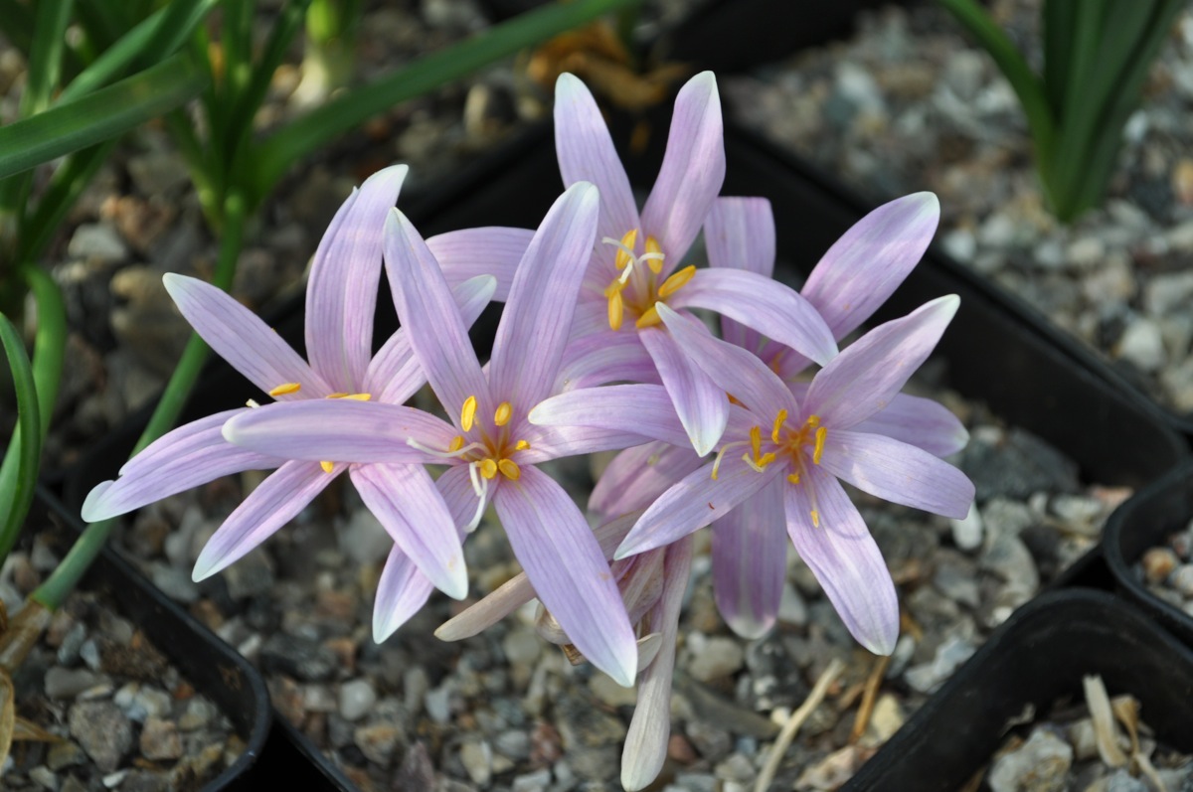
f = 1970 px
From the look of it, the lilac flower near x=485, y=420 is 19.3 cm from the camera.
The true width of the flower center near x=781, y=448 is 1.1 cm.
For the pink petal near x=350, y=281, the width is 0.7 cm.
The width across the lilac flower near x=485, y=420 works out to 5.0 cm.
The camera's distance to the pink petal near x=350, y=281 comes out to 19.7 cm.
